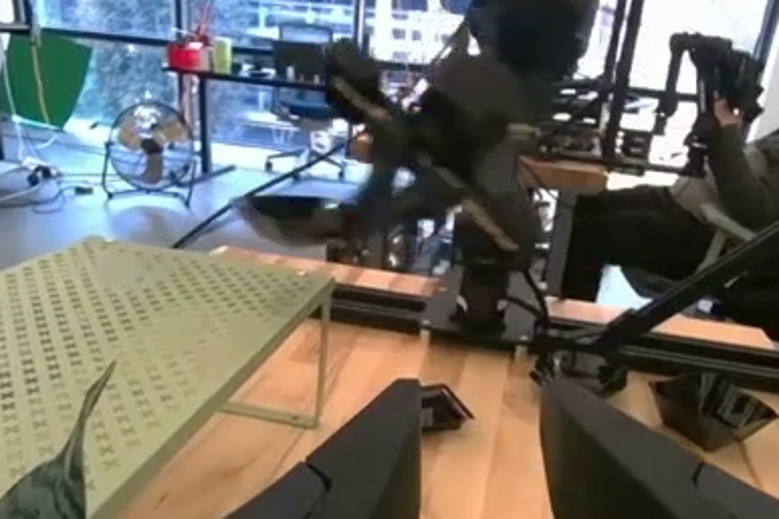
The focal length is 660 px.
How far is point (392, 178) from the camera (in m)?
0.427
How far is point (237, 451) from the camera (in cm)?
51.5
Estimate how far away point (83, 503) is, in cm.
17.8
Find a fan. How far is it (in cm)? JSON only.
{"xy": [150, 140], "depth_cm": 415.5}
